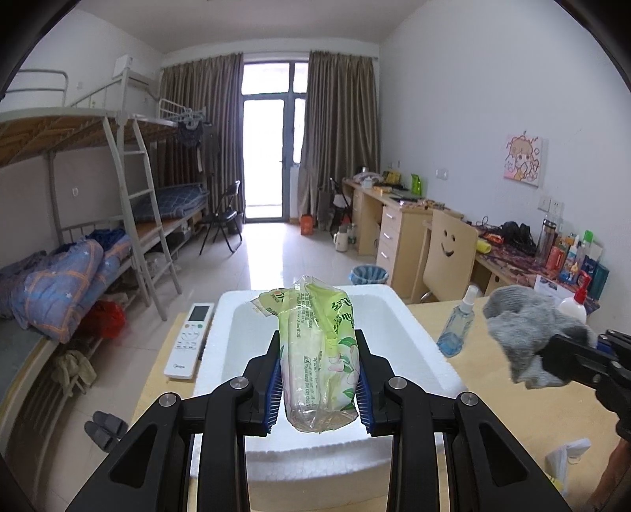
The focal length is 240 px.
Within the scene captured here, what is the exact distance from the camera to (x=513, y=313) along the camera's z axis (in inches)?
2.70

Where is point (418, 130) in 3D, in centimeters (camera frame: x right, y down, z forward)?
(106.8, -151.6, 208.2)

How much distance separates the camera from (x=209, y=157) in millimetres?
2770

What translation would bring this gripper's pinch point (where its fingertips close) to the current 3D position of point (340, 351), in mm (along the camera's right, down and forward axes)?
(9, -5, -39)

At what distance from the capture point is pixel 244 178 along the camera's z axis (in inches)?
133.16

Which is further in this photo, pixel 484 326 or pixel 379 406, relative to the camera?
pixel 484 326

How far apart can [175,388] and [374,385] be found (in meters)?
0.330

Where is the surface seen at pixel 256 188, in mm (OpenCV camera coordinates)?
(-942, -1319, 3492)

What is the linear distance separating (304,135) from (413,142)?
1575 mm

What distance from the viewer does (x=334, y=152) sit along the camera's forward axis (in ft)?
10.410

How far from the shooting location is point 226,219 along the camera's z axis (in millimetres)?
2518

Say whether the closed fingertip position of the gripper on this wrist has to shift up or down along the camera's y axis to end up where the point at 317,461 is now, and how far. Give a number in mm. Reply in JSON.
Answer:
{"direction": "down", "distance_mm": 56}

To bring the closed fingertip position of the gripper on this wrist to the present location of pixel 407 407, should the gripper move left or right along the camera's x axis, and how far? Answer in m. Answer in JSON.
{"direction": "right", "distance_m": 0.029}

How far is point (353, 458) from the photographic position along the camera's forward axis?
9.4cm

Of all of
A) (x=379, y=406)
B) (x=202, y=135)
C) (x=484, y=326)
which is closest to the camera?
(x=379, y=406)

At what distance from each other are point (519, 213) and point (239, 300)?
157.3 centimetres

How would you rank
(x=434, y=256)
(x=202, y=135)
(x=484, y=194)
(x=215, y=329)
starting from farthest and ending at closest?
(x=202, y=135)
(x=484, y=194)
(x=434, y=256)
(x=215, y=329)

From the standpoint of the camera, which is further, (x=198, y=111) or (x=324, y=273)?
(x=198, y=111)

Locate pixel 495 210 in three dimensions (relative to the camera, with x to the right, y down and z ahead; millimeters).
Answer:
(1182, -420, 1253)

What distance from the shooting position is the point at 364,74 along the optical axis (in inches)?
103.85

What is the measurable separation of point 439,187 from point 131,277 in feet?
9.423

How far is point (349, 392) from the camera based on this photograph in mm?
76

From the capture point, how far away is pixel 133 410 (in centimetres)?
81.7

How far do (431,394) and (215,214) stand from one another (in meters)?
2.899

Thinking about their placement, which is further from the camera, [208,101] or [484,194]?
[208,101]

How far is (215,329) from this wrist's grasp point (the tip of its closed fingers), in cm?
9.6

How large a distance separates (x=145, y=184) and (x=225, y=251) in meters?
1.802
